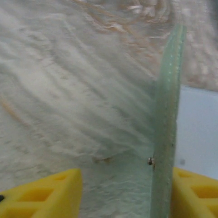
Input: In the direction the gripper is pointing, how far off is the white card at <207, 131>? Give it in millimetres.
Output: About 58 millimetres, forward only.
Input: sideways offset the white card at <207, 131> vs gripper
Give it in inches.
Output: 2.9 inches to the right, approximately.
